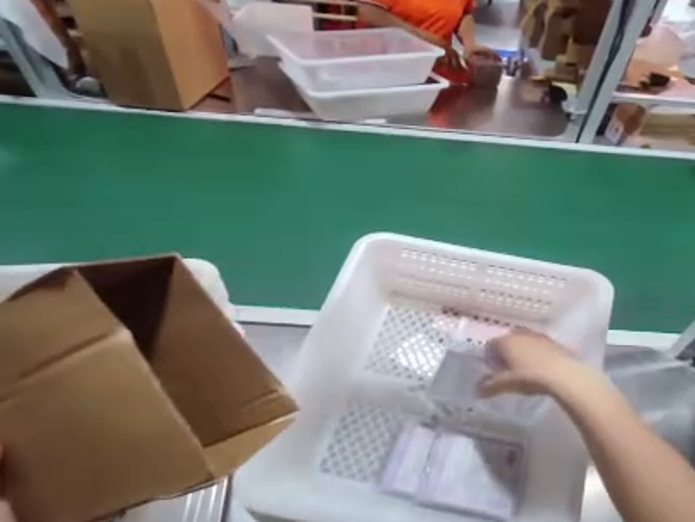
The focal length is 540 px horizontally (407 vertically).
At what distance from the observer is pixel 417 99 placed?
153.4cm

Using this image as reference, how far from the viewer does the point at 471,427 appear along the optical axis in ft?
1.941

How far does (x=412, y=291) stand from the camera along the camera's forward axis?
707mm

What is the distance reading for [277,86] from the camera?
6.480 ft

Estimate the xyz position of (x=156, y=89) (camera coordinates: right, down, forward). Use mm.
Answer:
(-492, -604, 1602)

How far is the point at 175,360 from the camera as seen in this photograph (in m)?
0.362

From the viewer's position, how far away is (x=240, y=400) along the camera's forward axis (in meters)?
0.346

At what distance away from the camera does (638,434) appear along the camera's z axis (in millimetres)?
352

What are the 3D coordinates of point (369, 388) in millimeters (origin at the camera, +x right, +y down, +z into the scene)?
(32, 205, 641)

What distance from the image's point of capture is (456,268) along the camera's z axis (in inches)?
25.96

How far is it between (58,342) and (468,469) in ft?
1.477

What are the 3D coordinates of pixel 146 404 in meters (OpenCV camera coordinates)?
(-0.094, 0.093, 0.277)

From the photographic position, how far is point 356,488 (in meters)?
0.560

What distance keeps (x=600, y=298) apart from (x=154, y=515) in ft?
1.633
